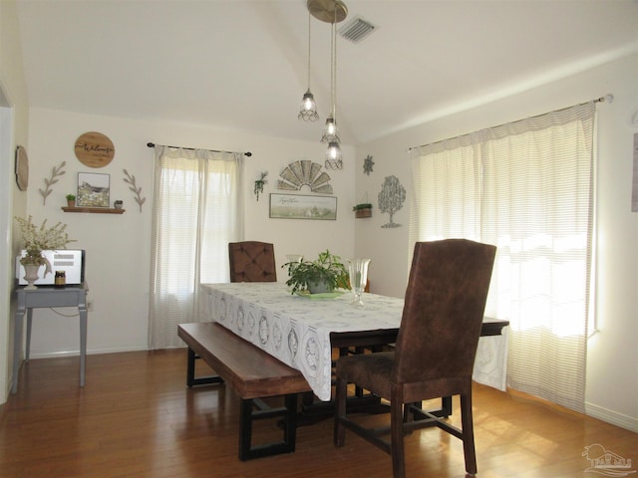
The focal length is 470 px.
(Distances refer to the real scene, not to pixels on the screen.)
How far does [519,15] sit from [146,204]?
3642 mm

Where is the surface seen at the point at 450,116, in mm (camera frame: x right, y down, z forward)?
(1218, -1144, 4332)

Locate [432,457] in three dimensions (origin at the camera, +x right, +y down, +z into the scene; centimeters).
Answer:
(58, 112, 239)

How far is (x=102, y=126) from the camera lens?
4527 mm

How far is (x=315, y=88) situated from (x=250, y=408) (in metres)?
3.12

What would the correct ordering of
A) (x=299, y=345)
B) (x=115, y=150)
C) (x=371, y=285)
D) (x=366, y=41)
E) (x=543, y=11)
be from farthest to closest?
(x=371, y=285) → (x=115, y=150) → (x=366, y=41) → (x=543, y=11) → (x=299, y=345)

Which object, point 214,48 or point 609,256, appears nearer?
point 609,256

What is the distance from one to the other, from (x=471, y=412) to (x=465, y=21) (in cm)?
243

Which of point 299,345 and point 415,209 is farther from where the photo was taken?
point 415,209

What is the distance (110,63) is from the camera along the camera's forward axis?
383 cm

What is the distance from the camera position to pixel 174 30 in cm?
353

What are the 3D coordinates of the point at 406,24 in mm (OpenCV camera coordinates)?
(610, -1503, 3262)

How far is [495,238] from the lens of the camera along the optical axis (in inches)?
146

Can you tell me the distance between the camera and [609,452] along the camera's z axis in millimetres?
2492

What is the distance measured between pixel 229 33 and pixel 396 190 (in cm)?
230

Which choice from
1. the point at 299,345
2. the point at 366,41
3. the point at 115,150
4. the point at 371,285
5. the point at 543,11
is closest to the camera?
the point at 299,345

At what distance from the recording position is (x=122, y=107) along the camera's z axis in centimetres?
443

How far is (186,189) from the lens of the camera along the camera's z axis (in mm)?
4809

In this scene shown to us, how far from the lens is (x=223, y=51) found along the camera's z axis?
382 centimetres

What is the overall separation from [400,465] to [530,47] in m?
2.74

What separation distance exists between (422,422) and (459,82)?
2707 millimetres

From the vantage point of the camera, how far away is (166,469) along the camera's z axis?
2201 mm
